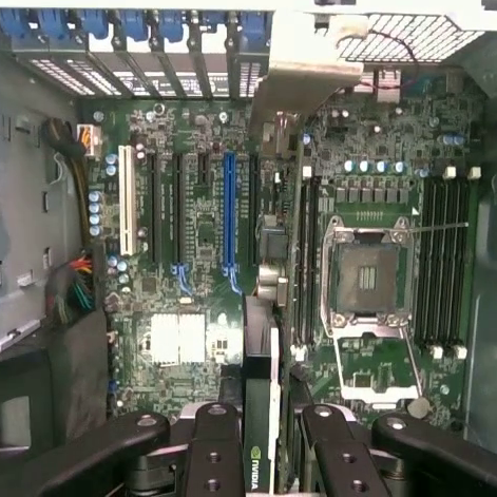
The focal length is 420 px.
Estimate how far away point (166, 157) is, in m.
0.334
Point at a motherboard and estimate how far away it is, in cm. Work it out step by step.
Pixel: (347, 230)
Endpoints: (92, 238), (472, 251)
Span in the image = sqrt((472 - 92)**2 + (251 - 238)**2) = 380 px
Real span ~ 31.6 cm
Distance = focal length * real span / span in the image = 420 * 31.6 / 380 = 34.9 cm
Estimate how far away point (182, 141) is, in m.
0.334
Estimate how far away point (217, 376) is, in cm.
35.4
